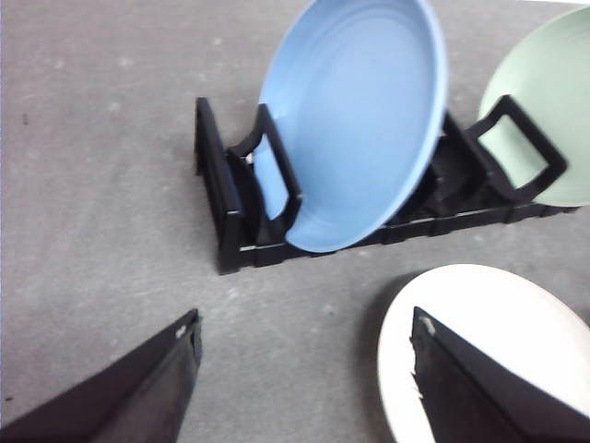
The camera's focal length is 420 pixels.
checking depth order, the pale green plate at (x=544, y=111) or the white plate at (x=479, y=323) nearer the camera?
the white plate

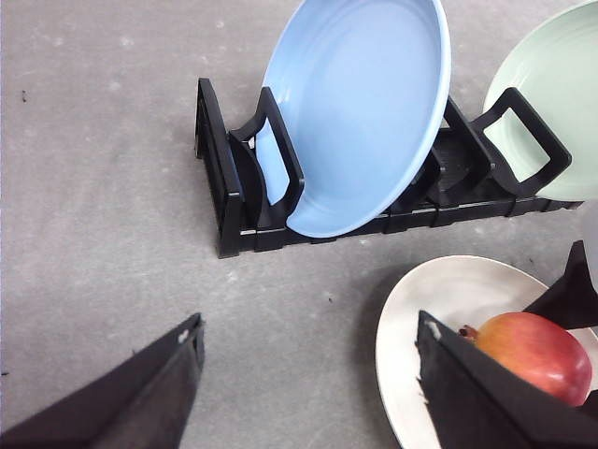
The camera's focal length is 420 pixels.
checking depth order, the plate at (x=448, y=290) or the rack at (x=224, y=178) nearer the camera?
the rack

